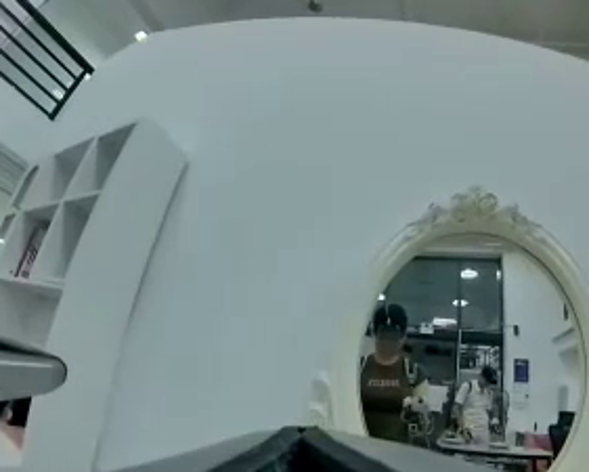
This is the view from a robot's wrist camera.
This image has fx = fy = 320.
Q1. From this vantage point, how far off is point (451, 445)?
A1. 49.4 centimeters, roughly.

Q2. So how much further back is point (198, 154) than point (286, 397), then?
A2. I'd say 58.1 centimeters.

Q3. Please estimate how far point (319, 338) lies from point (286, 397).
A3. Close to 15.7 centimeters.

